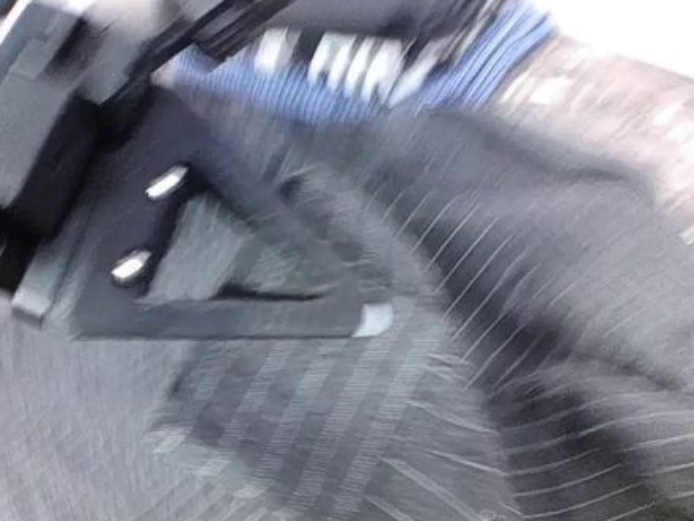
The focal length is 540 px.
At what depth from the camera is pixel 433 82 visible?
384mm

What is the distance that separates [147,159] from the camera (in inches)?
4.76

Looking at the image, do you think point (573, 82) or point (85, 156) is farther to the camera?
point (573, 82)

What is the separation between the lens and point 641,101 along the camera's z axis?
1.245ft

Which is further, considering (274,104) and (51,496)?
(274,104)

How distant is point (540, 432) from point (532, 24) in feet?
1.172

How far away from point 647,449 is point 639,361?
45 millimetres

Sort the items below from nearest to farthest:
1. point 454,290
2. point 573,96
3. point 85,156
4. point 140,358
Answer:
point 85,156, point 454,290, point 140,358, point 573,96

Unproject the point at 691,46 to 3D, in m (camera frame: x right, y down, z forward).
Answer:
(0.301, -0.189, 0.381)

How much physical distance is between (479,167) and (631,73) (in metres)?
0.195

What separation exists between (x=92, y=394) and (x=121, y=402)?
2.8 cm

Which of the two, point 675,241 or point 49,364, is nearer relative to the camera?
point 675,241

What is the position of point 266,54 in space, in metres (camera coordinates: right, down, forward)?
(-0.061, -0.159, 0.392)

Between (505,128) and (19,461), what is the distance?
416 mm

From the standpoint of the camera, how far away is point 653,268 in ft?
0.906

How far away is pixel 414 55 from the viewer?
351 millimetres

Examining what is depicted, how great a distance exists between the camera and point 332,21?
35.9 cm

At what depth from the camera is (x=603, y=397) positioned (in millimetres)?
244

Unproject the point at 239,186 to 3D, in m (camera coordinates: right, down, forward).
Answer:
(-0.026, -0.018, 0.130)

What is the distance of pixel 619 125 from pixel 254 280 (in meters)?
0.342

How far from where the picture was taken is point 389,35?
0.340 metres

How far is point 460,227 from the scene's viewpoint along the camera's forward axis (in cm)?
28.9

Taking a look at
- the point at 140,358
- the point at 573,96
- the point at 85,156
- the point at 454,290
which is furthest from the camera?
the point at 573,96
